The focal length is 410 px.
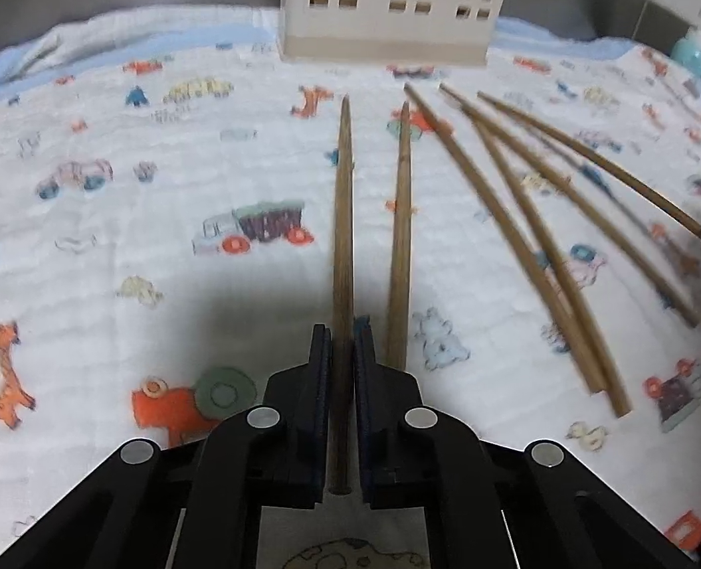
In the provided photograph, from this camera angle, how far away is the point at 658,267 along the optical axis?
0.20 m

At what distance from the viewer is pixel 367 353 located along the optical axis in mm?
108

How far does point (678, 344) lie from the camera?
6.63 inches

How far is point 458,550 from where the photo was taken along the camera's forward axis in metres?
0.05

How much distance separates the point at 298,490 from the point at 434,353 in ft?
0.32

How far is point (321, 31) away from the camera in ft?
0.89

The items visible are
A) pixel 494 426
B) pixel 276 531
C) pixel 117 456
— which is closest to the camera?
pixel 117 456

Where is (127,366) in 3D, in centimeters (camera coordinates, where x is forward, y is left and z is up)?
(13.6, 8.3, -3.3)

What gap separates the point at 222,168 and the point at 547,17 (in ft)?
1.69

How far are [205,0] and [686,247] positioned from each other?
457 millimetres

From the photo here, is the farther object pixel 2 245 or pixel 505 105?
pixel 505 105

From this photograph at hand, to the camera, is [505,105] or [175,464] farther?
[505,105]

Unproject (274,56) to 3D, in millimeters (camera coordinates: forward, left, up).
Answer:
(288, 62, 182)

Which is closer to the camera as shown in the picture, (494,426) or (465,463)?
(465,463)

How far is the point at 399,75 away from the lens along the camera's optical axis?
0.29 meters

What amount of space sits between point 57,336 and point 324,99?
0.712 ft

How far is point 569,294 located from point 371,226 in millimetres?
103

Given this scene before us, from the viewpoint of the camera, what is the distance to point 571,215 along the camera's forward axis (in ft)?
0.70

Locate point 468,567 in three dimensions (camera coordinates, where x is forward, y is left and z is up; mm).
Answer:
(48, -17, -42)

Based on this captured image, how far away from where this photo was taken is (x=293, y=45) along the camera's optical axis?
279mm

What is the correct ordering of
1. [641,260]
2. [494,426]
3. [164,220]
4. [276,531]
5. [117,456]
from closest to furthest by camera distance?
1. [117,456]
2. [276,531]
3. [494,426]
4. [164,220]
5. [641,260]

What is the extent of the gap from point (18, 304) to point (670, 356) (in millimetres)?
317

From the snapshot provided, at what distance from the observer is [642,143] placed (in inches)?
11.51
